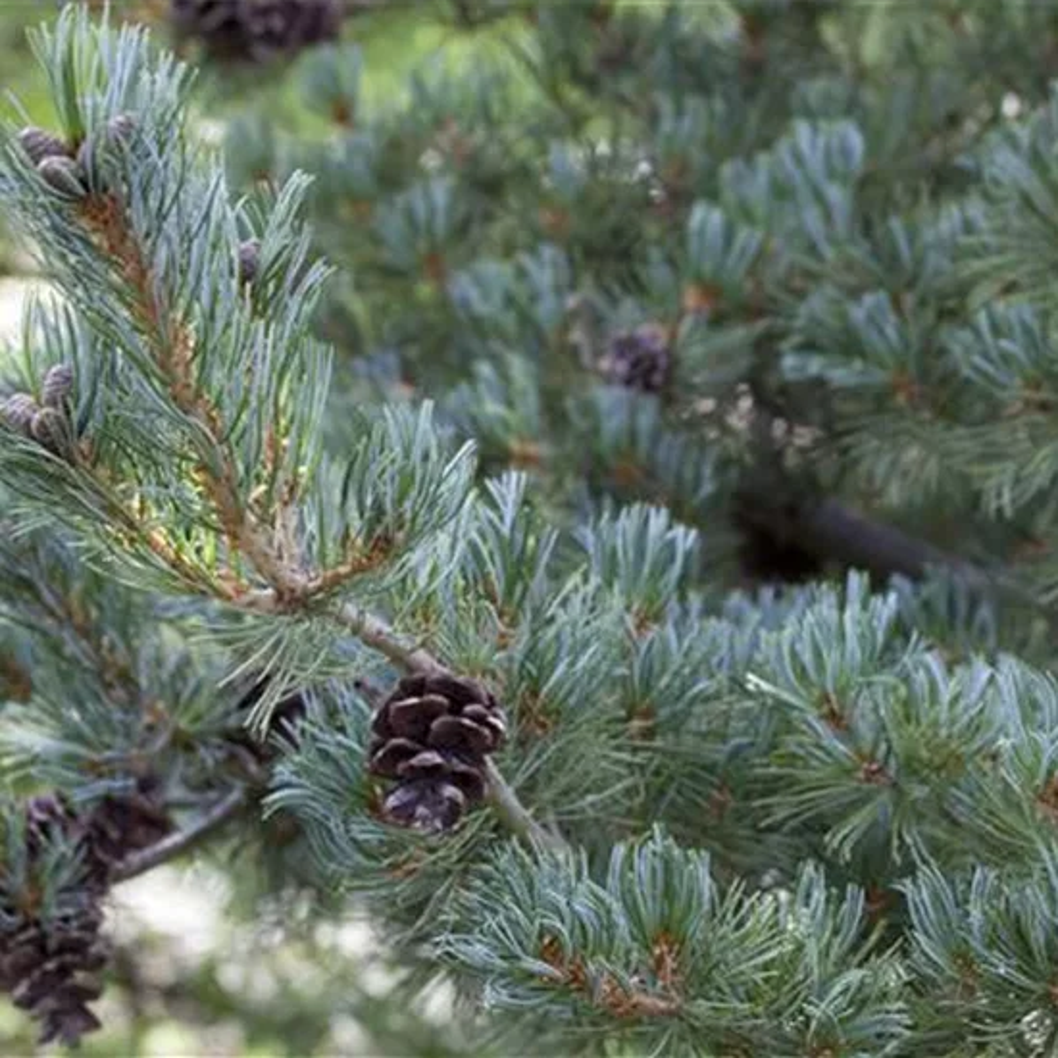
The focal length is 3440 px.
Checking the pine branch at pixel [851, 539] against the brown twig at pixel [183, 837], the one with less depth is the brown twig.
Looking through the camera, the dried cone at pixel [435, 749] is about 4 feet away.
